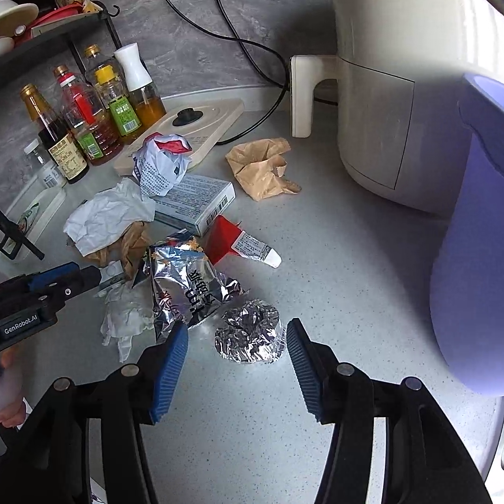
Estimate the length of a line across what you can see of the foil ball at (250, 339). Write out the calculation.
True span ≈ 3.9 cm
Endpoints: (250, 300), (250, 363)
Span in pixels = 363 - 300 = 63 px
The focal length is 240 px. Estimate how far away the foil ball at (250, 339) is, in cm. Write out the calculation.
Depth = focal length * true span / span in pixels = 240 * 3.9 / 63 = 14.9 cm
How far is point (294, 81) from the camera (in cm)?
20.9
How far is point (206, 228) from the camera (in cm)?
23.5
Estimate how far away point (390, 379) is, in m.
0.131
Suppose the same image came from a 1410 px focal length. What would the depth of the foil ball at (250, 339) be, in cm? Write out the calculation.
Depth = focal length * true span / span in pixels = 1410 * 3.9 / 63 = 87.3 cm
